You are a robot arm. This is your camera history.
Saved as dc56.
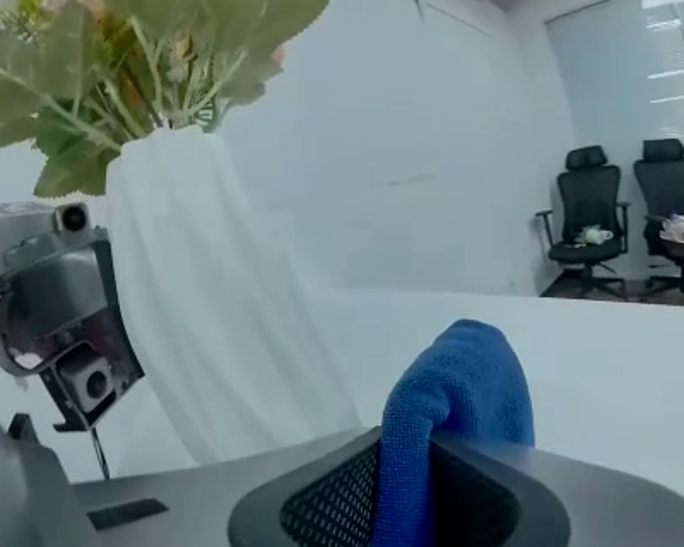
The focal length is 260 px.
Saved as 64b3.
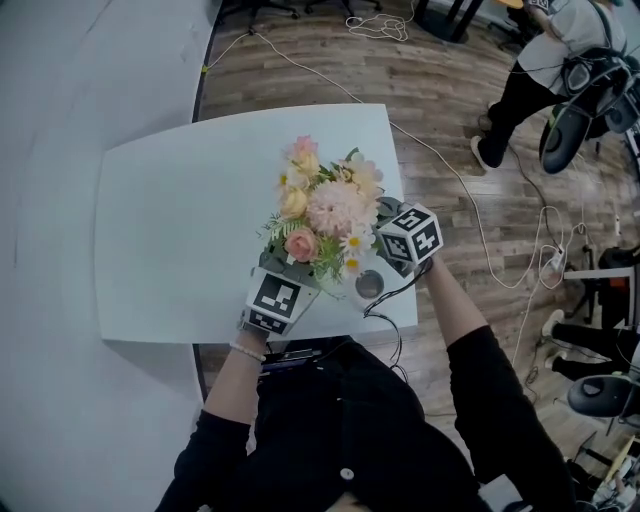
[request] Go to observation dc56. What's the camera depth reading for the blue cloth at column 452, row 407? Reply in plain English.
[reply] The scene depth at the blue cloth at column 452, row 407 is 7 cm.
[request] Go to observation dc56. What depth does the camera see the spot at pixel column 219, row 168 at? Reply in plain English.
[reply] The range from the camera to the spot at pixel column 219, row 168 is 77 cm.
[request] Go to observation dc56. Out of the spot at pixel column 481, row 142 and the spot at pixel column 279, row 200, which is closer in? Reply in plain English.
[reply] Out of the spot at pixel column 481, row 142 and the spot at pixel column 279, row 200, closest to the camera is the spot at pixel column 279, row 200.
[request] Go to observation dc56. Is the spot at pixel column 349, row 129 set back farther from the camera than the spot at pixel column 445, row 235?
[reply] No.
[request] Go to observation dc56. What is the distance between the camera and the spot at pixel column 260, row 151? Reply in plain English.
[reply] The z-distance from the camera to the spot at pixel column 260, row 151 is 81 cm.
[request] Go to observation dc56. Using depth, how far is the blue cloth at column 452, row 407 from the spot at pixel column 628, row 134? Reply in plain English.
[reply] The blue cloth at column 452, row 407 and the spot at pixel column 628, row 134 are 251 cm apart.
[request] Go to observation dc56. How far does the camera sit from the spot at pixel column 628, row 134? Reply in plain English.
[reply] The spot at pixel column 628, row 134 appears at a camera distance of 106 cm.
